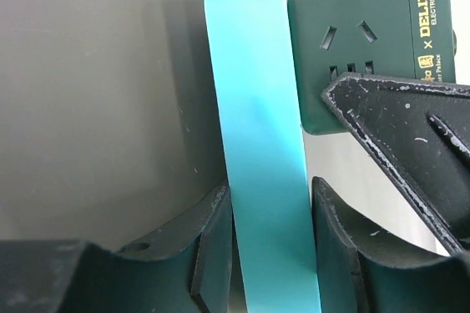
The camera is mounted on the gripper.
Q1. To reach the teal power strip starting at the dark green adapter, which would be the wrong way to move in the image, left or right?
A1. Right

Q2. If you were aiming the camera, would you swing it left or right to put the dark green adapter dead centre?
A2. Right

